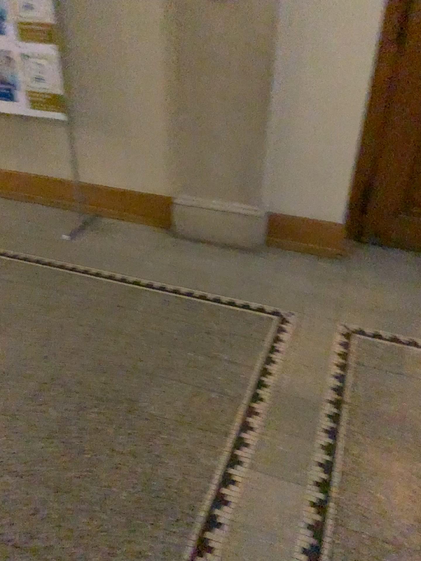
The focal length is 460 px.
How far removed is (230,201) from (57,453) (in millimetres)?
1846

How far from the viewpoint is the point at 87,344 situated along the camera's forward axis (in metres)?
2.18

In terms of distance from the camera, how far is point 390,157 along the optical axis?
2877 millimetres

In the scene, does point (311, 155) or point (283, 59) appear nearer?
point (283, 59)

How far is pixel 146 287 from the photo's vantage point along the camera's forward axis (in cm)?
264

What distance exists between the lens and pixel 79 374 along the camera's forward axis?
79.0 inches

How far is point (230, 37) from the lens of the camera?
8.23 feet

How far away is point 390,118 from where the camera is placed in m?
2.77

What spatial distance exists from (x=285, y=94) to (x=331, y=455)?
194 centimetres

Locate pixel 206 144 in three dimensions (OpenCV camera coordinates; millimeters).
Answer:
(-22, -797, 2850)

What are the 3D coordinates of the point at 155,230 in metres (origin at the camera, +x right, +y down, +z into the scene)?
(-0.38, -0.32, 3.30)

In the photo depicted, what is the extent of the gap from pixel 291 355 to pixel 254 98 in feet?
4.74

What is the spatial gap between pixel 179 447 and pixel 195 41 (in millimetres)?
2134

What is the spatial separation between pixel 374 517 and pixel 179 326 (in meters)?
1.19

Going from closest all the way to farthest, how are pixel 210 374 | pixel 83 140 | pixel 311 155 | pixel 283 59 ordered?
pixel 210 374
pixel 283 59
pixel 311 155
pixel 83 140

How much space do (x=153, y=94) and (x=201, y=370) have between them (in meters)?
1.82

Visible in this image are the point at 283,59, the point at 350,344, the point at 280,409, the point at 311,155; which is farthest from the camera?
the point at 311,155

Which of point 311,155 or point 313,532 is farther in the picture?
point 311,155

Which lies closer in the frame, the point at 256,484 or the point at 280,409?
the point at 256,484

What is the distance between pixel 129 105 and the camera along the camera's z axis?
9.92 feet

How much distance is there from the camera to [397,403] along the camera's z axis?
6.36 feet

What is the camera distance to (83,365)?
2.05m

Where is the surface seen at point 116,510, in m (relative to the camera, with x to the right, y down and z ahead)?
(-0.30, 0.75, 1.47)
